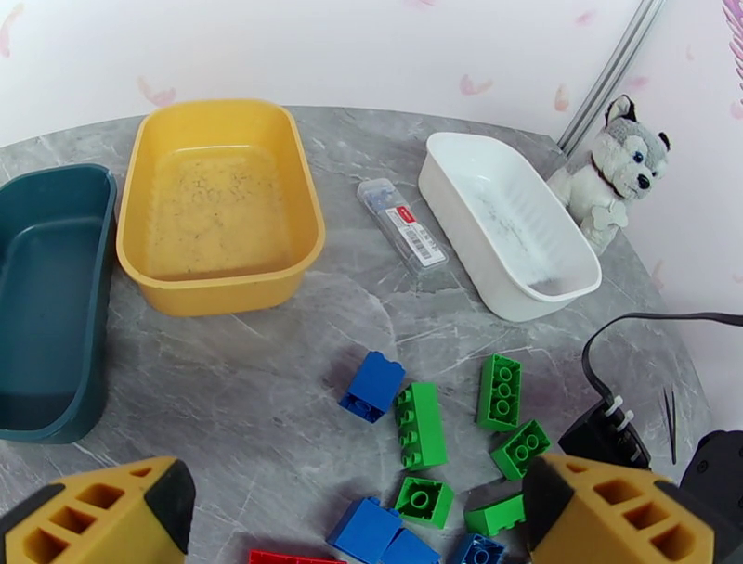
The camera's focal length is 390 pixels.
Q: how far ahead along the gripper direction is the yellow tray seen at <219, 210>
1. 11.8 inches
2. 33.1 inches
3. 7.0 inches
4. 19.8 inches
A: 1. 11.8 inches
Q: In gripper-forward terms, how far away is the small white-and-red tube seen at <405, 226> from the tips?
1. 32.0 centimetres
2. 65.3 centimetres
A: 1. 32.0 centimetres
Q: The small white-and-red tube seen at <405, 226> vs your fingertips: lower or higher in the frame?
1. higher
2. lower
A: 1. higher
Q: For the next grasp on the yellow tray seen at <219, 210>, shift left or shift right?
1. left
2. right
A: 1. left
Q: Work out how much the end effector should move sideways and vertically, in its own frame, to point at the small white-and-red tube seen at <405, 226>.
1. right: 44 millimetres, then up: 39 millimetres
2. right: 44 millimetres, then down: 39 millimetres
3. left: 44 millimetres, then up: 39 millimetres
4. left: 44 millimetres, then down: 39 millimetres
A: 2. right: 44 millimetres, then down: 39 millimetres
